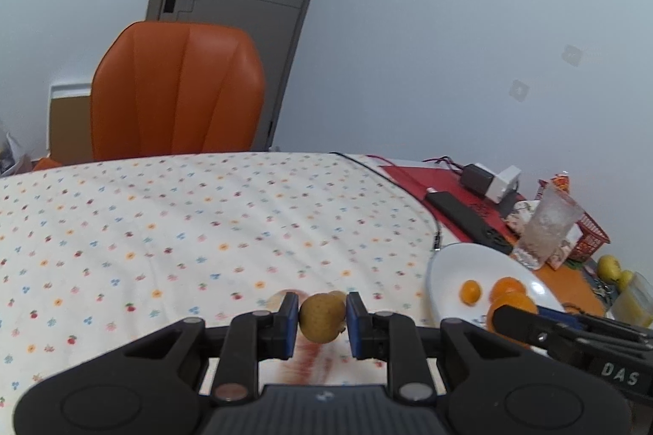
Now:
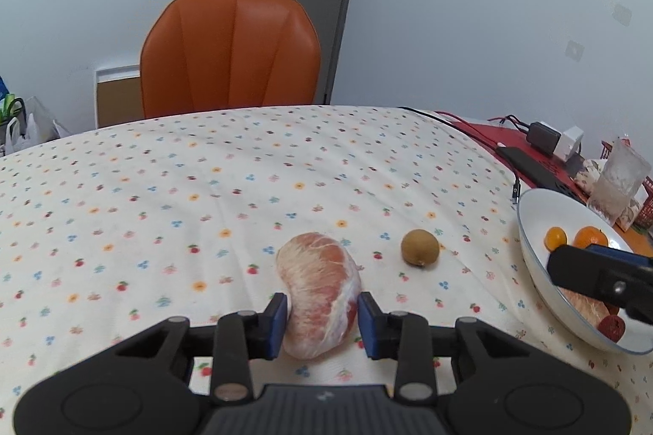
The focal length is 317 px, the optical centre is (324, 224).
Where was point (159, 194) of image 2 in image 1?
[100, 250]
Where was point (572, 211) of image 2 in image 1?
[490, 263]
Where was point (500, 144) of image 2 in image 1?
[429, 190]
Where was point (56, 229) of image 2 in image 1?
[11, 278]
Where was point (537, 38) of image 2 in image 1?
[482, 77]
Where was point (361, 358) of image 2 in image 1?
hidden
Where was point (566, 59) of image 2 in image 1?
[509, 99]
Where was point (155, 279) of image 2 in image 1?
[99, 334]
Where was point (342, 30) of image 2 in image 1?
[292, 59]
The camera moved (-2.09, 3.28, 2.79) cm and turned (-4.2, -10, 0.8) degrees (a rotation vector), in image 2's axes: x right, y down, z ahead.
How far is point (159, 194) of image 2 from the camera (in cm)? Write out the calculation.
Same point in image 1: (100, 250)
Lens distortion: too large to triangulate
Estimated depth ~ 23.6 cm
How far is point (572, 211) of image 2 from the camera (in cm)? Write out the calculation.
Same point in image 1: (490, 263)
Lens distortion: too large to triangulate
Estimated depth ~ 27.4 cm
